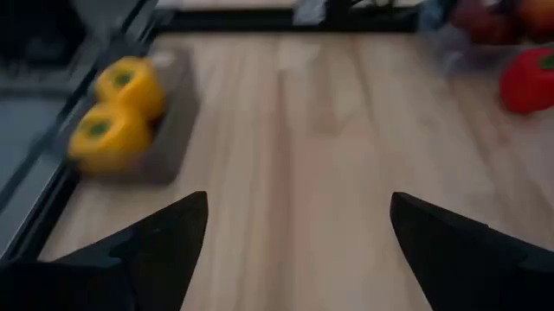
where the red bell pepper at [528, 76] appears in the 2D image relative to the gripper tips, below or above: above
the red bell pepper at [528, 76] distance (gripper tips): 16.4 in
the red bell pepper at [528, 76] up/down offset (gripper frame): up by 1.3 in
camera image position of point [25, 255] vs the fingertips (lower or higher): lower
